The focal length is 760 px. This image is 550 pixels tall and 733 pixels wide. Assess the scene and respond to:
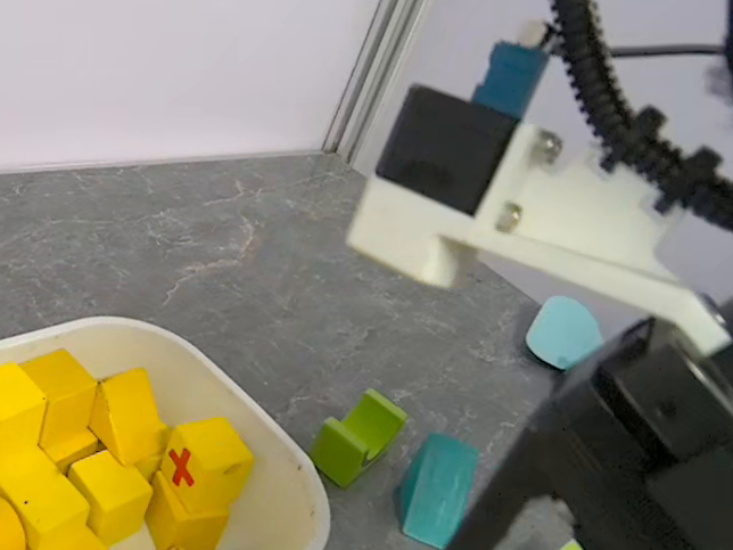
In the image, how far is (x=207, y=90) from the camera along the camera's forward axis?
0.778 meters

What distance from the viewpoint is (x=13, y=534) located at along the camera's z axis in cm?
30.0

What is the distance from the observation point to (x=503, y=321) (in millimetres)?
730

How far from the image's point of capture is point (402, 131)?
0.223 meters

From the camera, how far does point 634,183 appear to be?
21.2 cm

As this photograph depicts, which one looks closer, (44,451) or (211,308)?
(44,451)

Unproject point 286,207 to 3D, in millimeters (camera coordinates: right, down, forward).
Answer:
(-79, -60, 755)

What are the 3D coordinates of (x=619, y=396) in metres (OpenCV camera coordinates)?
(0.050, 0.025, 0.189)

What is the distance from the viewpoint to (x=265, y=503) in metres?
0.368

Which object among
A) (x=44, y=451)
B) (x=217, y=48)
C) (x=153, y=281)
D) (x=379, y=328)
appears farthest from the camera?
(x=217, y=48)

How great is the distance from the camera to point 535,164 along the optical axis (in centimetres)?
21.4

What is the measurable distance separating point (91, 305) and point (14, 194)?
14.4 cm

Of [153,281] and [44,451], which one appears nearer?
[44,451]

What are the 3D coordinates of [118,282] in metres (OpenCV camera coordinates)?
(-0.176, 0.004, 0.539)

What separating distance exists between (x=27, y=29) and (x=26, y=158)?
0.335 feet

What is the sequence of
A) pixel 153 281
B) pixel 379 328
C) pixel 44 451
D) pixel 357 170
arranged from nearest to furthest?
pixel 44 451 < pixel 153 281 < pixel 379 328 < pixel 357 170

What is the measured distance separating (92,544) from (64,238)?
0.293m

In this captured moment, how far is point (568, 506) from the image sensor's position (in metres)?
0.189

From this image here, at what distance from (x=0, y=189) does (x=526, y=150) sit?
0.487 m

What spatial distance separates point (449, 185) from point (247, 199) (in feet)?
1.755

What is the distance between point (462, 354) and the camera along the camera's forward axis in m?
0.656

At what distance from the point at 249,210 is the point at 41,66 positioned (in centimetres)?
22.1
